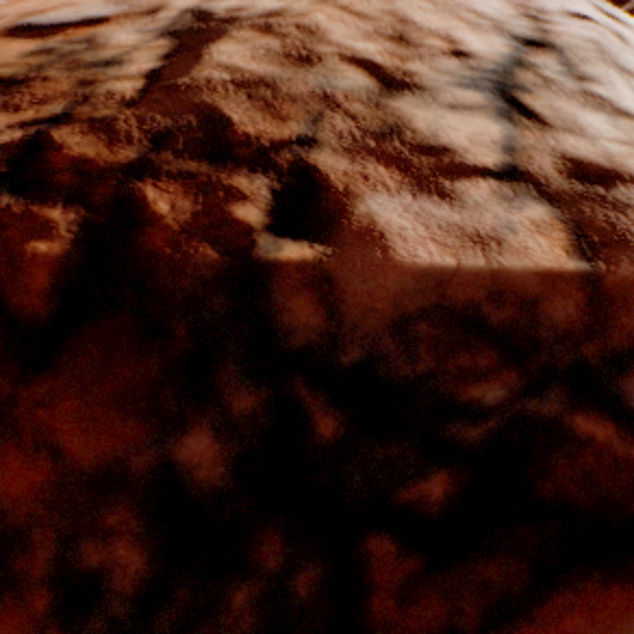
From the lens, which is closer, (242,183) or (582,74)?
(242,183)

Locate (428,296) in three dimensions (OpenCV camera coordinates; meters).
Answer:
(0.39, -0.08, 2.41)

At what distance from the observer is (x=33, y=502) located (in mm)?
2093

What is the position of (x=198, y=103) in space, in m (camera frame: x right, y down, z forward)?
(-0.51, -0.94, 2.93)

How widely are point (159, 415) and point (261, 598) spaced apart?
0.61m

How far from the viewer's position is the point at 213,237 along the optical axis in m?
2.33

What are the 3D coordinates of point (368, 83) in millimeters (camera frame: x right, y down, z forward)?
(257, -1169, 3319)

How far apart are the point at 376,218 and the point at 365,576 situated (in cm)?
120

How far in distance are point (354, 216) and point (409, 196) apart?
284 mm

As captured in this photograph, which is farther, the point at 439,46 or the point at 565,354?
the point at 439,46

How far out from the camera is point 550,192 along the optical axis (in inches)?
113

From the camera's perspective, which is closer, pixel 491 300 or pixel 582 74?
pixel 491 300

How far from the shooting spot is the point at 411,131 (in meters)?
3.05

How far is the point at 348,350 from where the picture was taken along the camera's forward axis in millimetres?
2322

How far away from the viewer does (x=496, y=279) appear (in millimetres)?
2467

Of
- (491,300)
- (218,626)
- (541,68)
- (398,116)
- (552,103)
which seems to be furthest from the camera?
(541,68)

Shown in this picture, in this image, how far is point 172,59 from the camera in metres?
3.31

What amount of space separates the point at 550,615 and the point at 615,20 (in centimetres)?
421

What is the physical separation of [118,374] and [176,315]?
0.25m

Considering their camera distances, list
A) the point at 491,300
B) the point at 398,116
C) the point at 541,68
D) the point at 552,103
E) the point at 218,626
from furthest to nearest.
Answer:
the point at 541,68 > the point at 552,103 > the point at 398,116 > the point at 491,300 > the point at 218,626

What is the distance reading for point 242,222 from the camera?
2412 millimetres

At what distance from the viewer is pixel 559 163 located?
120 inches

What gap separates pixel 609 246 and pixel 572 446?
797 millimetres
